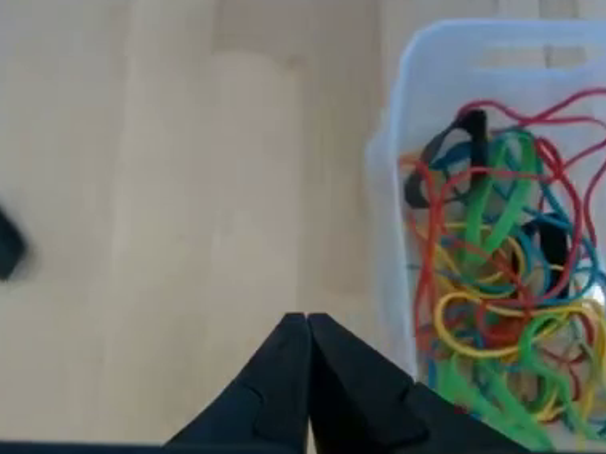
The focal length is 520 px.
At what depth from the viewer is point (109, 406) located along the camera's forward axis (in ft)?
0.744

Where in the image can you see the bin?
(525, 37)

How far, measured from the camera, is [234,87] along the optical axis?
0.918 feet

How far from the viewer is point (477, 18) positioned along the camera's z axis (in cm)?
31.8

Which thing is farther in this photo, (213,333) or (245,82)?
(245,82)

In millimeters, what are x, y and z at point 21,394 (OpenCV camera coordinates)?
(-130, 77, 221)

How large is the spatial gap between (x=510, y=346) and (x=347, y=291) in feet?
0.248

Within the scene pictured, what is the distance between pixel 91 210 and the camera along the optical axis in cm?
24.9

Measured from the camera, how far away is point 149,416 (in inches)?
9.01

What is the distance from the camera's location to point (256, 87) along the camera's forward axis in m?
0.282

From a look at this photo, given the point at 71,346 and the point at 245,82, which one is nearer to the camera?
the point at 71,346

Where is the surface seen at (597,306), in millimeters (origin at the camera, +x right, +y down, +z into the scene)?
(131, 36, 247)

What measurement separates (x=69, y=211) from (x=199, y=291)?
76mm

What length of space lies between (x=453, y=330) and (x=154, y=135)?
0.174 metres

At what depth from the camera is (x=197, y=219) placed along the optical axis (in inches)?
10.12

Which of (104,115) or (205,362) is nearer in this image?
(205,362)

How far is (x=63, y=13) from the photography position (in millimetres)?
274

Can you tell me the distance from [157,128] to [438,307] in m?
0.164
